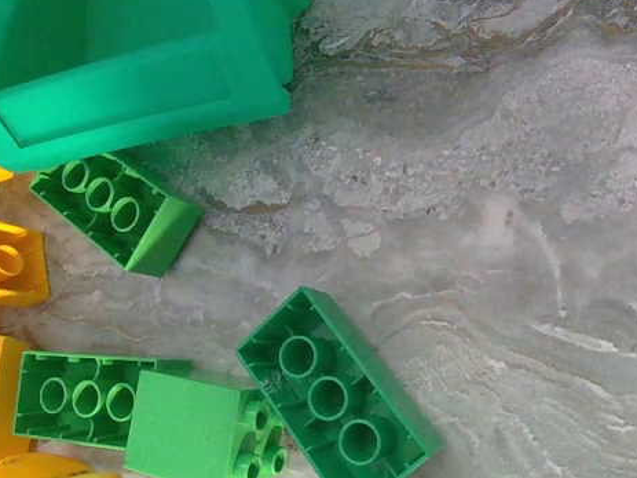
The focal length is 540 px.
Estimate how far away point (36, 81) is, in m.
0.183
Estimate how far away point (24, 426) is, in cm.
20.0
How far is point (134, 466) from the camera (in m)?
0.168
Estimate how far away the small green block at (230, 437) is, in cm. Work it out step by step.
True size ≈ 4.9 cm
Edge pixels: (133, 417), (284, 448)
Size in pixels = √((284 − 133)² + (448 − 417)²) = 154 px
Distance from the camera = focal length × true size / size in pixels = 540 × 4.9 / 154 = 17.2 cm
